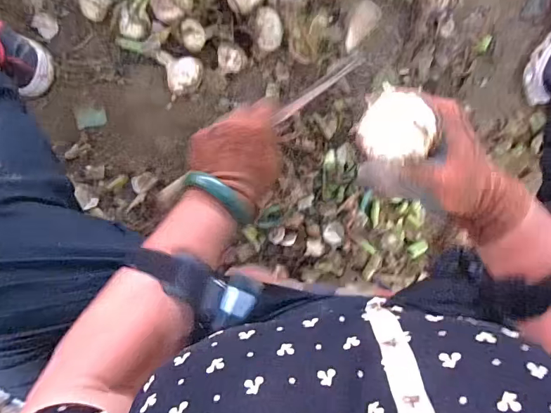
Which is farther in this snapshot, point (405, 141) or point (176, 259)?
point (176, 259)

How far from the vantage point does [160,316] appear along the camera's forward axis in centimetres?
29.6

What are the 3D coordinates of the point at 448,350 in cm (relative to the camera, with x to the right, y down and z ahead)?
(8.9, 7.4, 20.5)

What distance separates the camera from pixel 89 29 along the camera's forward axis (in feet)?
1.905

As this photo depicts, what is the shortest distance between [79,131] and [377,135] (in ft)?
1.540

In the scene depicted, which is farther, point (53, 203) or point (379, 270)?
point (379, 270)

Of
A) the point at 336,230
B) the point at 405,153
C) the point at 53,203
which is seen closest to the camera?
the point at 405,153

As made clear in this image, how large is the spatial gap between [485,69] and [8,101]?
0.692 meters

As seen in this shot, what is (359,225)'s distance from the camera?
62.2 cm

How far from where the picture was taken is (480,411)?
17.6 centimetres

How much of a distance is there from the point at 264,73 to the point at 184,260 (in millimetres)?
378

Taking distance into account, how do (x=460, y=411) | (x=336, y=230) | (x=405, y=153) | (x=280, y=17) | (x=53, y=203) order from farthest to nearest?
(x=336, y=230) → (x=280, y=17) → (x=53, y=203) → (x=405, y=153) → (x=460, y=411)

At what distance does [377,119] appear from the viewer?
0.270 metres

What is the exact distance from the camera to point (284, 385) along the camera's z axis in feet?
0.627

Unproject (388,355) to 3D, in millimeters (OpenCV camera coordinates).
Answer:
(59, 78, 210)

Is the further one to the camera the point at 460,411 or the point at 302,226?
the point at 302,226

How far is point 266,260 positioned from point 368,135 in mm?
352

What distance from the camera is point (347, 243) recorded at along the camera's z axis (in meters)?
0.617

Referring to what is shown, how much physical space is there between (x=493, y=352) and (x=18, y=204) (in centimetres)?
36.0

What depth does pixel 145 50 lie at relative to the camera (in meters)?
0.559

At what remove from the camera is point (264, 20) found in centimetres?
54.8

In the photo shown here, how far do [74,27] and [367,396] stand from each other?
0.619 meters

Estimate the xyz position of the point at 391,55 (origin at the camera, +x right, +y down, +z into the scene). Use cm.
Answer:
(17.6, -23.1, 60.9)
